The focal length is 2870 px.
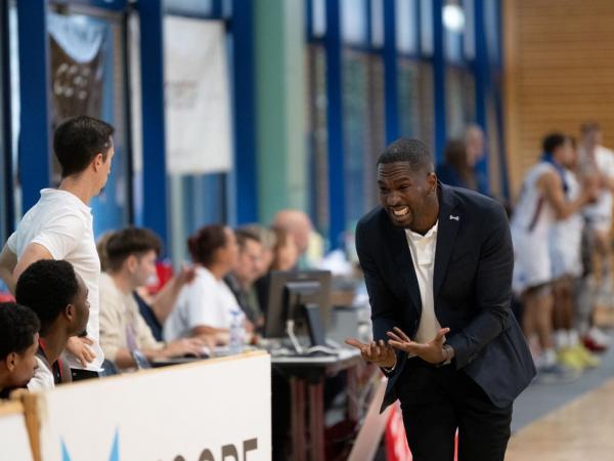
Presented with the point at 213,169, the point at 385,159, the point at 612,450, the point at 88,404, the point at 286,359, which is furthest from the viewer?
the point at 213,169

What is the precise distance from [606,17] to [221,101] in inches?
700

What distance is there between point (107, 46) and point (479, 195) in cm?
1035

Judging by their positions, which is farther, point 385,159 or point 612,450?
point 612,450

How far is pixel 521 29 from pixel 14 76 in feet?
78.3

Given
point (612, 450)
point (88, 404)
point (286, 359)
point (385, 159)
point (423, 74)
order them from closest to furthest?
point (88, 404)
point (385, 159)
point (286, 359)
point (612, 450)
point (423, 74)

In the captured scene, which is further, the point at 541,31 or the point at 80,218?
the point at 541,31

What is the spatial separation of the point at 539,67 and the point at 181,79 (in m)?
18.7

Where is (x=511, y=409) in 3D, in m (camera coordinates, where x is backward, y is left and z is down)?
(-8.22, -0.59, 0.51)

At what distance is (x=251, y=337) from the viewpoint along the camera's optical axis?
14095 mm

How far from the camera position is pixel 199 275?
14080mm

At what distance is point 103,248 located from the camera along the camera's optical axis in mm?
12769

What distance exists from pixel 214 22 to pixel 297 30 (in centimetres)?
118

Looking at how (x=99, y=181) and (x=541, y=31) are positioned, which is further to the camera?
(x=541, y=31)

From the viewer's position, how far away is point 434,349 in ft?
25.3

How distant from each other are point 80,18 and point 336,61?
30.6 ft

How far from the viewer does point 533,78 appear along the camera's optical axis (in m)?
38.3

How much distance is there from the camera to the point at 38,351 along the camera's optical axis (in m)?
8.17

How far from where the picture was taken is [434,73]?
1342 inches

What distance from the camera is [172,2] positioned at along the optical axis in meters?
20.4

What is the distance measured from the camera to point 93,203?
1757 cm

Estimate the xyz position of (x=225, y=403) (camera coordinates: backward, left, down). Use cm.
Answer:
(-774, 22, 47)

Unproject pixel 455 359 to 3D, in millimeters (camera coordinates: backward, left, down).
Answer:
(-7881, -409, 353)
